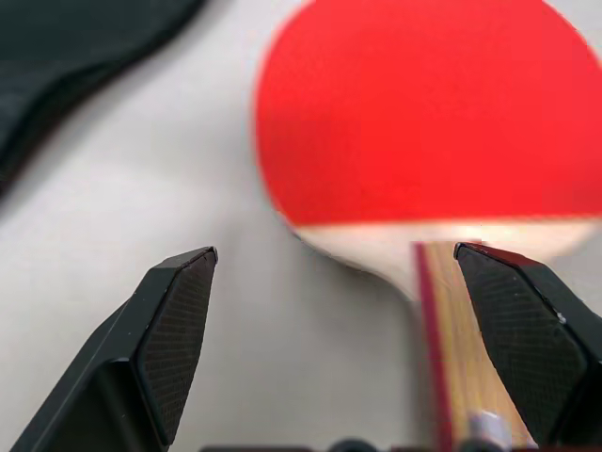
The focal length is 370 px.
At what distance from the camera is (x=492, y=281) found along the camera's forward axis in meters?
0.085

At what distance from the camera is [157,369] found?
65 millimetres

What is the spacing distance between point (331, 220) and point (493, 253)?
0.054 metres

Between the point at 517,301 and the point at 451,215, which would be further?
the point at 451,215

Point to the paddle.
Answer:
(423, 132)

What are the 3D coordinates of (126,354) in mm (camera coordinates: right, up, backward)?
(-27, -20, -58)

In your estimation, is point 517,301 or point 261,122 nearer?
point 517,301

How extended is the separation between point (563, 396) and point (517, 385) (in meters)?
0.012

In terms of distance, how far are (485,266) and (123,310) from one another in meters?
0.080

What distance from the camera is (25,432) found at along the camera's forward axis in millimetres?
54

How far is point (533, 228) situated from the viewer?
4.92 inches

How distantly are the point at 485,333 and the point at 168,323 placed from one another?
7.1 cm

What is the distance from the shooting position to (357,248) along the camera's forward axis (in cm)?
12.4

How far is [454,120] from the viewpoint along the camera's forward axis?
0.438 ft

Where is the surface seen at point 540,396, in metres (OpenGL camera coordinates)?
(0.045, -0.032, -0.068)

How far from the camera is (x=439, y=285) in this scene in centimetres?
11.2

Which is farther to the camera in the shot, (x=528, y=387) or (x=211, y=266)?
(x=211, y=266)

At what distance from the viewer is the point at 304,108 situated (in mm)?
136
